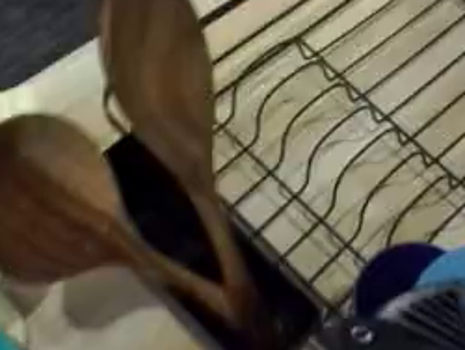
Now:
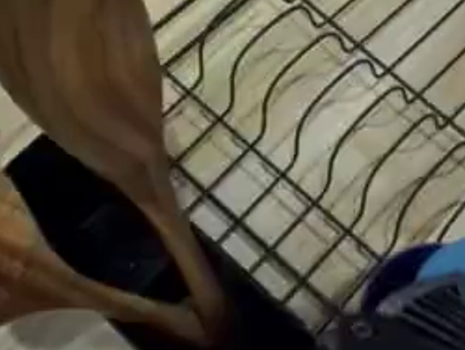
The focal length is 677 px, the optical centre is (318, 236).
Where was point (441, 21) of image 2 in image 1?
[432, 81]
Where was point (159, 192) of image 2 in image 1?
[206, 187]
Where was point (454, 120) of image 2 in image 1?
[440, 160]
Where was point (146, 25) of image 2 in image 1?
[207, 61]
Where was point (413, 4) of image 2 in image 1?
[409, 66]
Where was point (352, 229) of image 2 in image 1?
[350, 244]
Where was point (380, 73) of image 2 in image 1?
[379, 119]
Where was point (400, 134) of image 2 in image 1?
[392, 168]
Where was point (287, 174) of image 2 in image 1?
[299, 196]
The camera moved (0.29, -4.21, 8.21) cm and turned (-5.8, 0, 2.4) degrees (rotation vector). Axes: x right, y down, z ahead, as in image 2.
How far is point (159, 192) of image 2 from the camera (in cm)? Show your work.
Same point in image 1: (206, 187)
Lens distortion: small
Without the rotation = (206, 187) rotated by (5.8, 0, -2.4) degrees = (201, 122)
Disparity in y = 122 − 192 = -70 px
Pixels from centre = 122 − 236 = -114 px
Depth = (focal length × move down − pixels from centre × move ahead) / disparity = (677 × (-4.21) − (-114) × 8.21) / (-70) = (-2850.17 − (-935.94)) / (-70) = -1914.23 / (-70) = 27.3 cm
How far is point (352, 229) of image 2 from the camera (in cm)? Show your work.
Same point in image 1: (350, 244)
Lens distortion: small
Without the rotation = (350, 244) rotated by (5.8, 0, -2.4) degrees = (349, 174)
Disparity in y = 174 − 229 = -55 px
Pixels from centre = 174 − 236 = -62 px
Depth = (focal length × move down − pixels from centre × move ahead) / disparity = (677 × (-4.21) − (-62) × 8.21) / (-55) = (-2850.17 − (-509.02)) / (-55) = -2341.15 / (-55) = 42.6 cm
